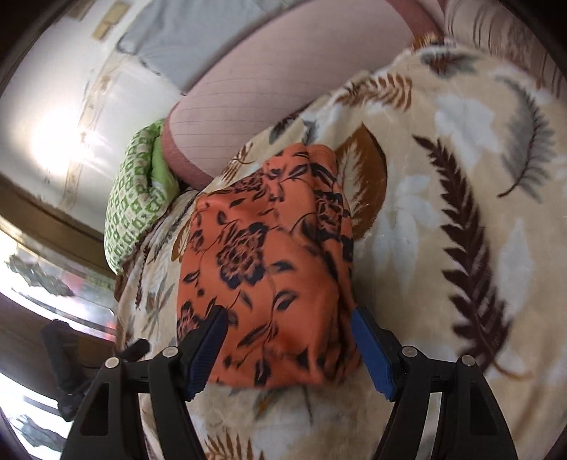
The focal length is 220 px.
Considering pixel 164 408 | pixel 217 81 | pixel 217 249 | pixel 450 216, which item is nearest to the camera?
pixel 164 408

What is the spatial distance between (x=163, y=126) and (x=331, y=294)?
728 mm

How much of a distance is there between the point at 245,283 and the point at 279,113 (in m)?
0.38

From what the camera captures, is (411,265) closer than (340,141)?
Yes

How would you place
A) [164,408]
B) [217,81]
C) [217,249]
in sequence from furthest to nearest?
[217,81] → [217,249] → [164,408]

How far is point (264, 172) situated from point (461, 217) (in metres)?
0.22

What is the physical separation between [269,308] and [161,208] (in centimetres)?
49.0

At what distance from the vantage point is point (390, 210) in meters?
0.18

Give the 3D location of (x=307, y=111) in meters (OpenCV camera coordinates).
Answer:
(0.036, -0.255, 0.344)

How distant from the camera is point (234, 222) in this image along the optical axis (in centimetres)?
24.6

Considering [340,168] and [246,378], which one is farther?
[340,168]

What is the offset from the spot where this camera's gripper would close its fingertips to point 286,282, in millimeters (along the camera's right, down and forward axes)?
(-2, -12, 28)

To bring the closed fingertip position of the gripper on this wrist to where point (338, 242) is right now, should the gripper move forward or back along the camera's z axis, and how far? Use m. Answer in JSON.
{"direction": "forward", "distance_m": 0.042}

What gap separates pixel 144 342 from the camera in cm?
18.7

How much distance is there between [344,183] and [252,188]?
11.3 centimetres

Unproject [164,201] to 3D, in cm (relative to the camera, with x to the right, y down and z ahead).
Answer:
(-32.5, -12.7, 50.0)

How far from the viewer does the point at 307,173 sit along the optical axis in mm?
199

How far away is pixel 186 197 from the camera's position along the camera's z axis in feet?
1.82

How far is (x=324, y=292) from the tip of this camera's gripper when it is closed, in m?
0.03

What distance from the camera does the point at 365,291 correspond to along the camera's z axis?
0.556ft

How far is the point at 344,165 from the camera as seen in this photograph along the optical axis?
0.24 m

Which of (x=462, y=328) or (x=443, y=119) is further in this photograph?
(x=443, y=119)

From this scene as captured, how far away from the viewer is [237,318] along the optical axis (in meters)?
0.19

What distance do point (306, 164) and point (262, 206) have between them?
6.7 centimetres

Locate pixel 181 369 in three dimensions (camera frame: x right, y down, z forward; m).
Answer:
(-0.042, 0.048, 0.070)

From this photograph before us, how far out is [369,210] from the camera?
20.0 cm

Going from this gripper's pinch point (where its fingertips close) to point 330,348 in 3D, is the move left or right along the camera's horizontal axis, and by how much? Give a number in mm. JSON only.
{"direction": "right", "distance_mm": 25}
